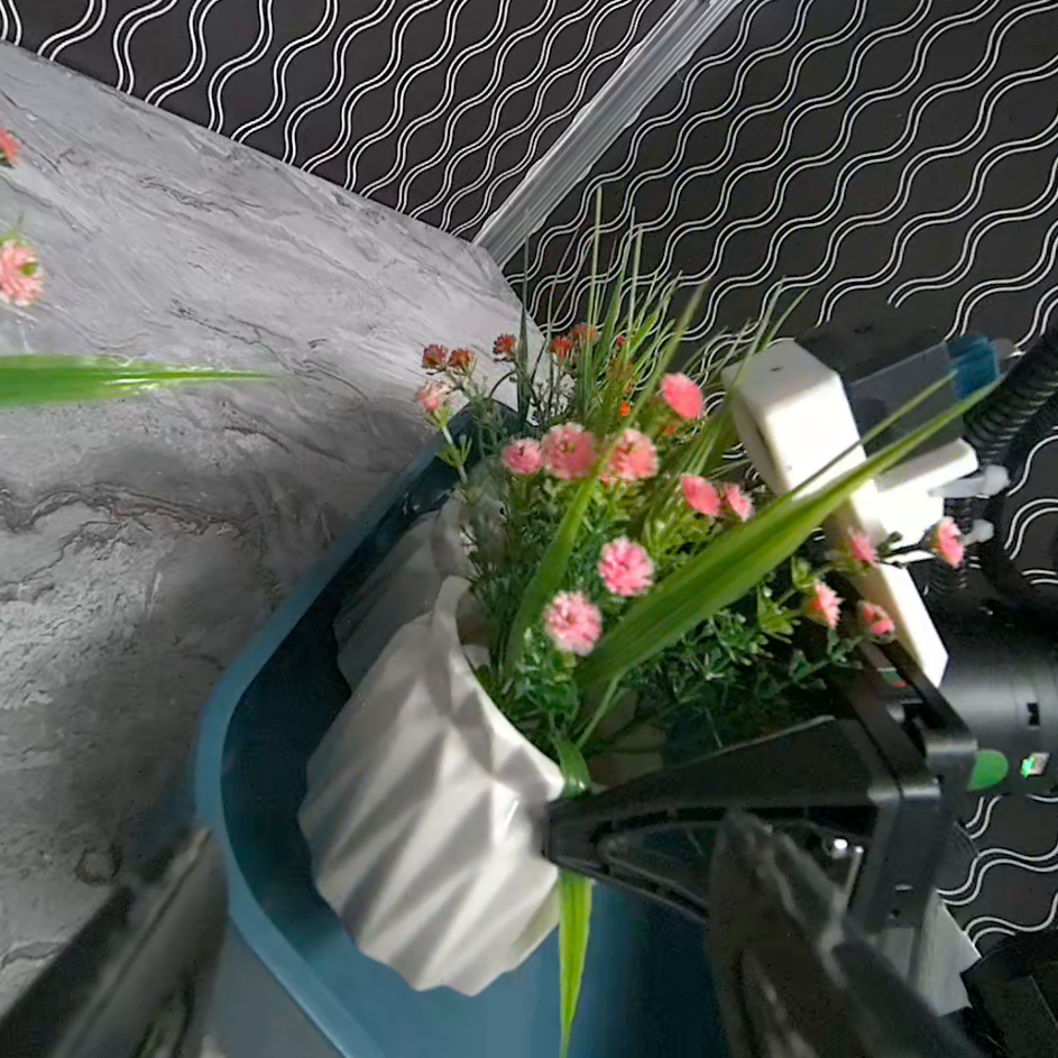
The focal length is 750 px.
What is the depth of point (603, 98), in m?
0.89
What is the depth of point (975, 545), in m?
0.21
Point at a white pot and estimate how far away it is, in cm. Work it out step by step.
Position in the image: (431, 784)
Opposite edges: (363, 679), (508, 971)
Apparent size = √((508 − 363)² + (971 − 679)²) = 326 px
True size ≈ 9.0 cm
Depth = focal length × true size ÷ apparent size = 750 × 9.0 ÷ 326 = 20.7 cm
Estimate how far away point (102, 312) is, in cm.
38.3
